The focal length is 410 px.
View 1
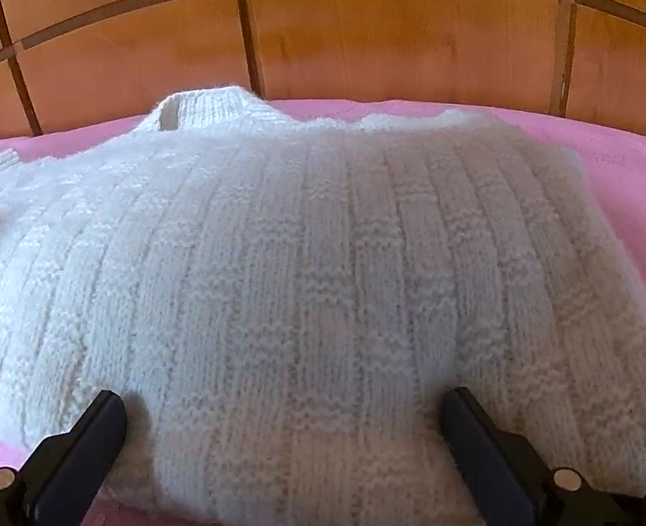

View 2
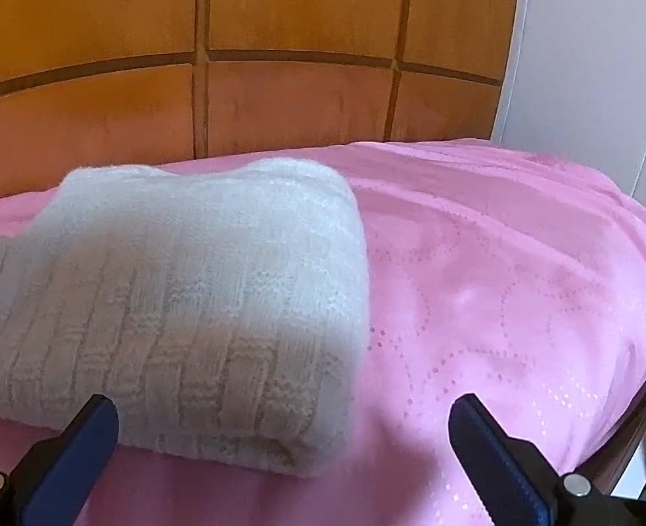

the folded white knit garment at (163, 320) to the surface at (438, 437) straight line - 16.8 centimetres
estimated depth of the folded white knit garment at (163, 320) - 20.4 centimetres
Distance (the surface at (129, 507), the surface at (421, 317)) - 23.4 centimetres
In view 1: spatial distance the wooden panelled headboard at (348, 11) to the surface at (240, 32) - 13.7 centimetres
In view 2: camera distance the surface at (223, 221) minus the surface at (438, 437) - 6.2 centimetres
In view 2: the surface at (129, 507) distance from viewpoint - 15.7 centimetres
